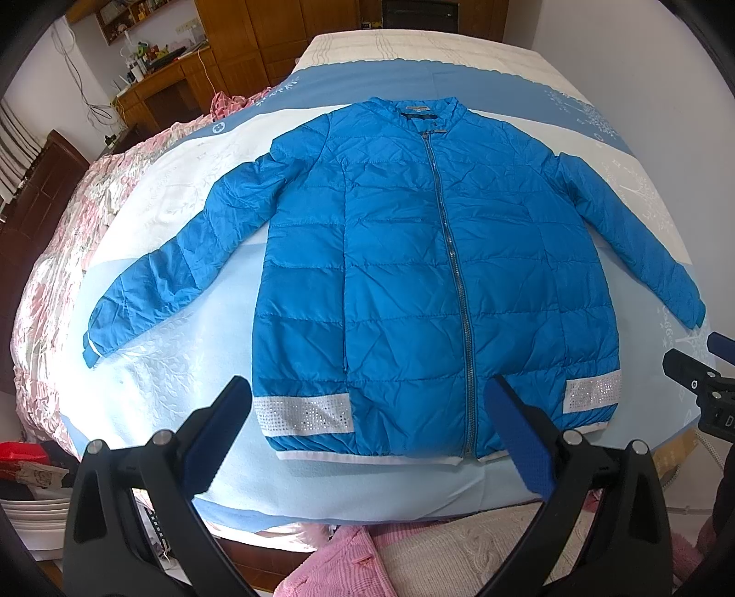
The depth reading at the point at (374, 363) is 10.9 inches.
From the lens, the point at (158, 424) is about 10.6 inches away.
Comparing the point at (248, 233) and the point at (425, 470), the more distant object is the point at (248, 233).
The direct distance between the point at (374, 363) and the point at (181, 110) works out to 112.7 inches.
